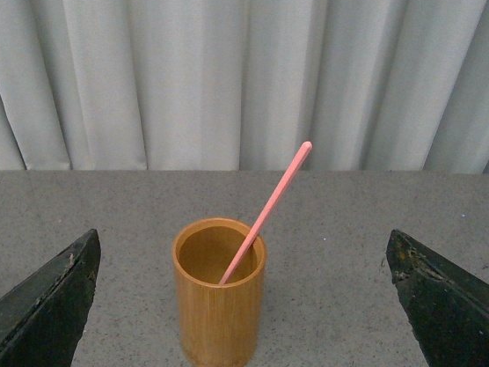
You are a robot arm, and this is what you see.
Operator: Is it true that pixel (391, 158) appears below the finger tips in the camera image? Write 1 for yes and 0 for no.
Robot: 0.
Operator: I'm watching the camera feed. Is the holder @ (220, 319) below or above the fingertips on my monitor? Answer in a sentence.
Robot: In the frame, the holder @ (220, 319) is below the fingertips.
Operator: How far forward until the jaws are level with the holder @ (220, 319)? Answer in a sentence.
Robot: In the gripper's forward direction, the gap from the tips to the holder @ (220, 319) measures 0.107 m.
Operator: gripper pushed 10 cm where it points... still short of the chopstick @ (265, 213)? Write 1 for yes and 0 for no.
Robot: 1
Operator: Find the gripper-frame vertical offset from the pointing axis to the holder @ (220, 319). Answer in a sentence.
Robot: The up/down move of the end effector in its own frame that lines it up with the holder @ (220, 319) is 0.187 m down.
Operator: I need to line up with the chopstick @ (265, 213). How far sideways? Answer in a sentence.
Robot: The lateral move that lines the hand up with the chopstick @ (265, 213) is 0.041 m right.
